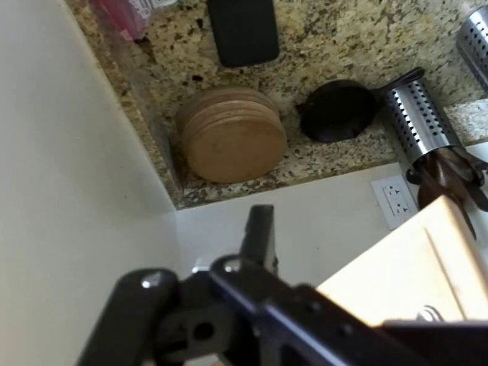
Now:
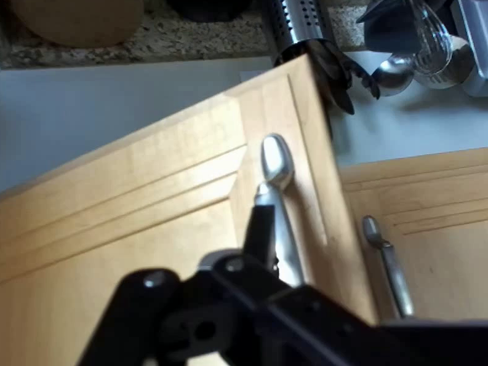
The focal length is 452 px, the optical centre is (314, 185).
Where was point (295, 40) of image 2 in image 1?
[424, 151]
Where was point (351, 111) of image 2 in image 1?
out of view
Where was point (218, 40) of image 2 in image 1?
[348, 156]
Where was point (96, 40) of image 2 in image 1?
[248, 174]
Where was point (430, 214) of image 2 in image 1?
out of view
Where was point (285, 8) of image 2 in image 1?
[410, 123]
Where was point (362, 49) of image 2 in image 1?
[482, 141]
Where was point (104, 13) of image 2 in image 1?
[257, 153]
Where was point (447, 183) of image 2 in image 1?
out of view
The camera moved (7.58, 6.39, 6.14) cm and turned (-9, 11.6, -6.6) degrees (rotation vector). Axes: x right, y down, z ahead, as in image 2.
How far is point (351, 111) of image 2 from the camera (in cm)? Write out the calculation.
Match in image 1: out of view, so can't triangulate
Depth ~ 74.3 cm
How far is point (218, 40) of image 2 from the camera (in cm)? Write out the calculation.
Match in image 1: (348, 156)
Lens distortion: small
With the camera's turn undone = (348, 156) rotated by (9, -11.6, 6.6) degrees = (263, 82)
Shift in x = 263 - 218 = 45 px
Pixels from centre = 263 - 314 = -51 px
Depth = (focal length * move right - pixels from centre * move ahead) / shift = (452 * 7.58 - (-51) * 6.14) / 45 = (3426.16 - (-313.14)) / 45 = 3739.3 / 45 = 83.1 cm
